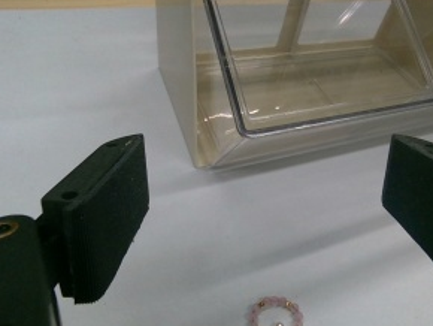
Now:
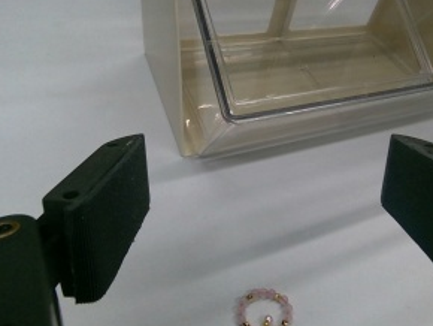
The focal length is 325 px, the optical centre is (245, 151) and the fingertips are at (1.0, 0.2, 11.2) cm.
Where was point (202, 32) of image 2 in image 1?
[217, 46]
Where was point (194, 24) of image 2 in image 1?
[209, 39]
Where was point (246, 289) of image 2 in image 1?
[258, 296]
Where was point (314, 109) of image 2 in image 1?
[324, 124]
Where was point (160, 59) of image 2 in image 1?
[174, 72]
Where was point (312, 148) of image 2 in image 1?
[322, 160]
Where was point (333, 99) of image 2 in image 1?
[343, 114]
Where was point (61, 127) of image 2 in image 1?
[79, 139]
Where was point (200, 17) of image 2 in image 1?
[215, 32]
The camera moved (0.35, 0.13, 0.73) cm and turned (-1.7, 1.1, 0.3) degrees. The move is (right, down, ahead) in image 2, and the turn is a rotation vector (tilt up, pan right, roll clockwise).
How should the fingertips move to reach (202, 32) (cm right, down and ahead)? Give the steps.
Match in image 1: (217, 46)
Lens distortion: small
With the camera's turn undone = (217, 46) rotated by (1.7, -1.1, -0.3) degrees = (210, 35)
Parallax in x = 210 − 202 = 8 px, too small to triangulate
Depth by eye ≈ 14.8 cm
Right of the camera = (x − centre x) × depth / focal length = (202 − 245) × 14.8 / 325 = -2.0 cm
Down from the camera = (y − centre y) × depth / focal length = (32 − 151) × 14.8 / 325 = -5.4 cm
From the fingertips = (right, down, depth) − fingertips = (-2.0, -5.4, 14.8) − (1.0, 0.2, 11.2) = (-3.0, -5.6, 3.6) cm
Between the fingers? no
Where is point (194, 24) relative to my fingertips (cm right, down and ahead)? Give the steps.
Match in image 1: (209, 39)
Lens distortion: small
With the camera's turn undone = (209, 39) rotated by (1.7, -1.1, -0.3) degrees = (202, 28)
Parallax in x = 202 − 194 = 8 px, too small to triangulate
Depth by eye ≈ 15.2 cm
Right of the camera = (x − centre x) × depth / focal length = (194 − 245) × 15.2 / 325 = -2.4 cm
Down from the camera = (y − centre y) × depth / focal length = (24 − 151) × 15.2 / 325 = -5.9 cm
From the fingertips = (right, down, depth) − fingertips = (-2.4, -5.9, 15.2) − (1.0, 0.2, 11.2) = (-3.4, -6.1, 4.0) cm
Between the fingers? no
